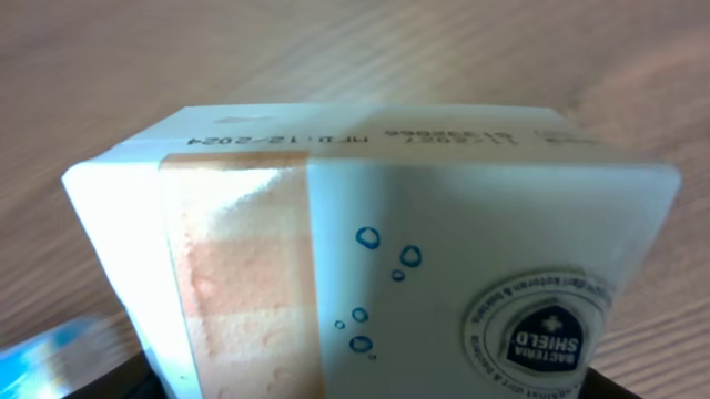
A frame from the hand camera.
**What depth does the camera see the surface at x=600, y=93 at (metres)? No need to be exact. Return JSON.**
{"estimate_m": 0.24}

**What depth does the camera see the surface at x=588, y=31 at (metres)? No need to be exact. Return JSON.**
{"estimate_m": 0.23}

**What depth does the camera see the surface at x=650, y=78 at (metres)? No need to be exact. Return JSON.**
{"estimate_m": 0.23}

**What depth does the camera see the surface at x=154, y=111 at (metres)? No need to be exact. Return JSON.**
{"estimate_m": 0.27}

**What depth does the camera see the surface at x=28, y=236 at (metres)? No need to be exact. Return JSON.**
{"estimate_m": 0.29}

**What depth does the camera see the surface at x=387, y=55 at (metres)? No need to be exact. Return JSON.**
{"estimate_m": 0.25}

